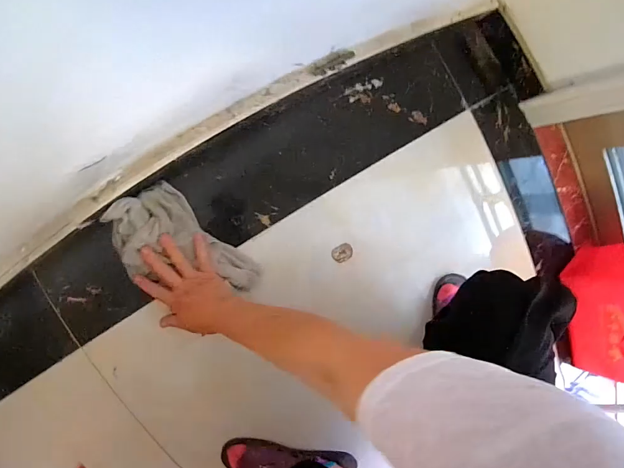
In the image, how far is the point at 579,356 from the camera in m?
0.71

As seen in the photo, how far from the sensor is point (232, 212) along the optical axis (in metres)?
0.57

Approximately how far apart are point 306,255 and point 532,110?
0.55 meters

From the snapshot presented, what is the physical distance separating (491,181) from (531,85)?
19.59 inches

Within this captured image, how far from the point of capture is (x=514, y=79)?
0.67m

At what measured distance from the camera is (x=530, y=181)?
939mm

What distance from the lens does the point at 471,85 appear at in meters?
0.67

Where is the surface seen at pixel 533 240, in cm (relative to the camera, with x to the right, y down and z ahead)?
(48.0, 1.3, 72.8)

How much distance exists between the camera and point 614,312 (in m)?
0.63

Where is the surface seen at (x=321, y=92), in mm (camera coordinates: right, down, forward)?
(16, -228, 585)

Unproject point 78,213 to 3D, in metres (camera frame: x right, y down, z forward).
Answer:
(-0.306, -0.028, 0.434)

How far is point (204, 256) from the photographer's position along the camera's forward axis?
1.757 ft

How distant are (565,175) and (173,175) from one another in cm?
82.4

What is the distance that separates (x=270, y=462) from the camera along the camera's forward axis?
56.3 centimetres

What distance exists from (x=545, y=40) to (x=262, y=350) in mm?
714

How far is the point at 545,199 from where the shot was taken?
927 mm

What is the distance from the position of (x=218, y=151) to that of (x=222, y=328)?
0.27 metres
